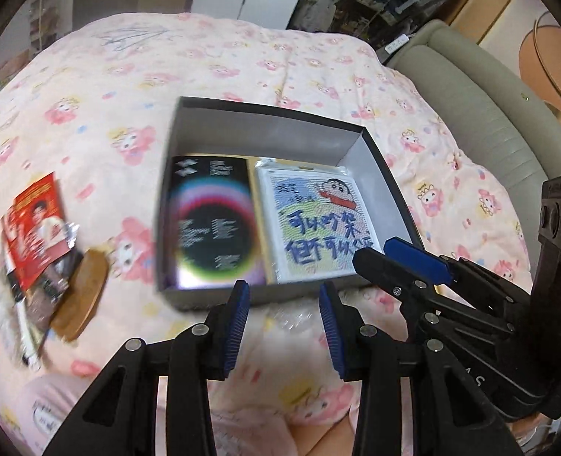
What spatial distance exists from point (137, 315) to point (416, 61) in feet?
4.867

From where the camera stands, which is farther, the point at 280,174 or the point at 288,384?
the point at 280,174

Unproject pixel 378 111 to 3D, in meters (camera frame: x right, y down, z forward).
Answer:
(0.296, -0.355, 0.588)

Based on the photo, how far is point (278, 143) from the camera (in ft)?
1.132

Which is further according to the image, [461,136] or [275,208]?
[461,136]

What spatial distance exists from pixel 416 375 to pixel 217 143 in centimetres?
34.5

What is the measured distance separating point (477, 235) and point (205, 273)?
1.824ft

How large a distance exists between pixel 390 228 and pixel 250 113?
0.845 feet

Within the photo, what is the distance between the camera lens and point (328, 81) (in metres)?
0.615

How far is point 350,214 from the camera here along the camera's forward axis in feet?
1.079

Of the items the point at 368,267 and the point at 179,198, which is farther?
the point at 179,198

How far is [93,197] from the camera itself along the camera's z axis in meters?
0.242

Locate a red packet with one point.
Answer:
(37, 225)

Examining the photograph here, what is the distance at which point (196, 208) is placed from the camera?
249 mm

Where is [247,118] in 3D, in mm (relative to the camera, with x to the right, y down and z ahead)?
(-46, -151, 291)

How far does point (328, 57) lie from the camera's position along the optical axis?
2.422ft

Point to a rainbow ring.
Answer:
[214,225]

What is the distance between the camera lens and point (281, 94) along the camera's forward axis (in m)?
0.487

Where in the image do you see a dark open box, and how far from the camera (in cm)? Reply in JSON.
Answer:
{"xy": [273, 115], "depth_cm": 29.6}

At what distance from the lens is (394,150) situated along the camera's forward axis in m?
0.510
